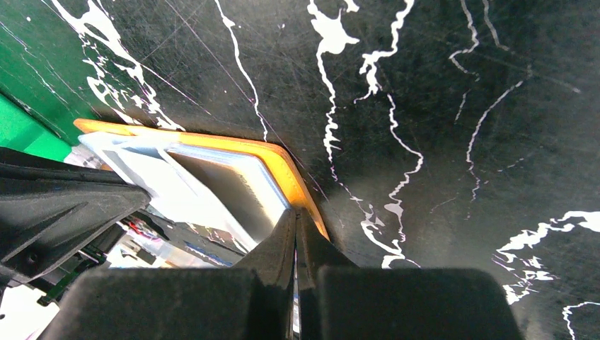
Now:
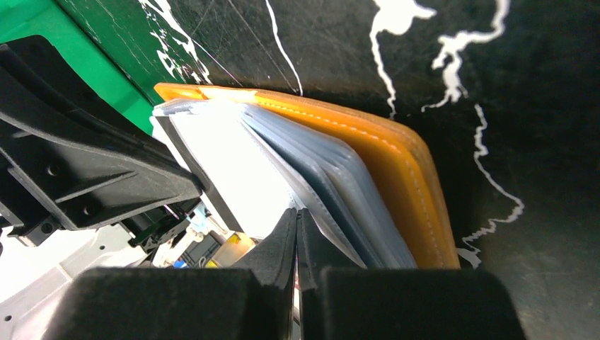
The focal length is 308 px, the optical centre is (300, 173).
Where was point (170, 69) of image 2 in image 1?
[102, 94]
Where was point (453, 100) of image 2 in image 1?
[374, 92]
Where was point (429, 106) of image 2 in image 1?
[358, 99]
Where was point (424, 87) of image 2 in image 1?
[354, 86]
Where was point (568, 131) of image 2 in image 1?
[437, 103]
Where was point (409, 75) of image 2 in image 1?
[344, 79]
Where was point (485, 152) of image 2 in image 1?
[396, 125]
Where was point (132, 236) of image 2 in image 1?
[42, 295]
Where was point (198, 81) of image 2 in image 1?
[139, 104]
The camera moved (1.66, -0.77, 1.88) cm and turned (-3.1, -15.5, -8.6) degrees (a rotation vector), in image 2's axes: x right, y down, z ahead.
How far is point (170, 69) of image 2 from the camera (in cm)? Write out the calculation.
Match in image 1: (102, 94)
Lens distortion: small
Corrected for the turn = (102, 94) rotated by (3.1, 15.5, 8.6) degrees = (215, 66)
Parallax in x = 215 - 170 = 45 px
Pixels from centre = 215 - 300 = -85 px
Depth = (focal length * move right - pixels from centre * move ahead) / parallax = (308 * 1.66 - (-85) * 1.88) / 45 = (511.28 - (-159.8)) / 45 = 671.08 / 45 = 14.9 cm
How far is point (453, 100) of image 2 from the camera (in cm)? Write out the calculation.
Match in image 1: (374, 92)
Lens distortion: small
Corrected for the turn = (374, 92) rotated by (3.1, 15.5, 8.6) degrees = (488, 84)
Parallax in x = 488 - 453 = 35 px
Pixels from centre = 488 - 300 = 188 px
Depth = (focal length * move right - pixels from centre * move ahead) / parallax = (308 * 1.66 - 188 * 1.88) / 35 = (511.28 - 353.44) / 35 = 157.84 / 35 = 4.5 cm
